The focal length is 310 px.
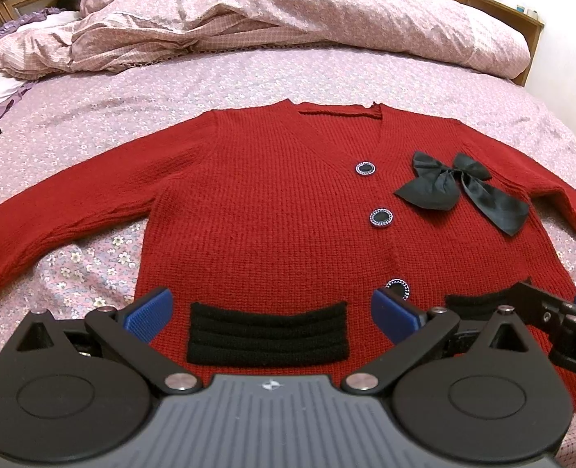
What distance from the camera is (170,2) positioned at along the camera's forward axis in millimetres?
562

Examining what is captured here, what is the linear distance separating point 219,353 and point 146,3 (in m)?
0.803

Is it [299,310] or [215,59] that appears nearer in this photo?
[299,310]

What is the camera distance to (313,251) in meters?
0.250

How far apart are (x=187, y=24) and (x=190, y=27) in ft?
0.038

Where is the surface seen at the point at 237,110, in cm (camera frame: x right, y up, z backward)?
(-6.8, 17.1, -39.6)

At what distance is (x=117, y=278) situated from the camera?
0.752 feet

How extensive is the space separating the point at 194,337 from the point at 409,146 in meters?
0.329

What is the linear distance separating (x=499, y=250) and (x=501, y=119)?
15.32 inches

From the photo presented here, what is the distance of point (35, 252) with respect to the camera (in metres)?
0.213

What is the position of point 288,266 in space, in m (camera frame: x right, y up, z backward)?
(0.000, -0.026, -0.243)

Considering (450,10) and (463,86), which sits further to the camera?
(450,10)

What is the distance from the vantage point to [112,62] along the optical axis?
0.545 meters

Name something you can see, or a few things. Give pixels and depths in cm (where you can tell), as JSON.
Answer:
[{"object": "black pocket band", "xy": [269, 339]}, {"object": "flowered bedsheet", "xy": [101, 97], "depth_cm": 47.6}, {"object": "red cardigan", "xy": [265, 216], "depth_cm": 27.1}]

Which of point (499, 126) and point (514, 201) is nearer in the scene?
point (514, 201)

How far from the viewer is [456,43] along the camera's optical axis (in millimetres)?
639

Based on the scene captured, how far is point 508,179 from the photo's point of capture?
0.314 meters

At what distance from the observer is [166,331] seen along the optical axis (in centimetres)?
20.9
